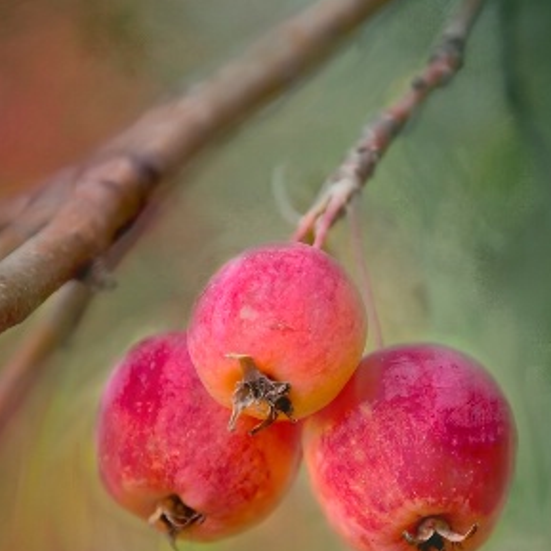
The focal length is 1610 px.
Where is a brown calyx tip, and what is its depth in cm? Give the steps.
Pixel: (260, 395)
Edges: (231, 355), (292, 422)
Size in the image = √((292 − 231)² + (422 − 355)²) = 91 px
True size ≈ 1.2 cm
Depth = focal length × true size ÷ size in the image = 1610 × 1.2 ÷ 91 = 21.2 cm
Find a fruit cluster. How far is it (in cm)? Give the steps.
Pixel: (311, 407)
Edges: (109, 380), (510, 464)
Size in the image = √((510 − 109)² + (464 − 380)²) = 410 px
True size ≈ 5.6 cm
Depth = focal length × true size ÷ size in the image = 1610 × 5.6 ÷ 410 = 22.0 cm
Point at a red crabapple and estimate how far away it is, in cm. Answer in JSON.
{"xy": [412, 456], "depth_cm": 21.6}
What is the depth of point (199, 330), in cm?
21.2
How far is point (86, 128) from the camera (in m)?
0.27
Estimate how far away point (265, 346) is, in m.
0.21
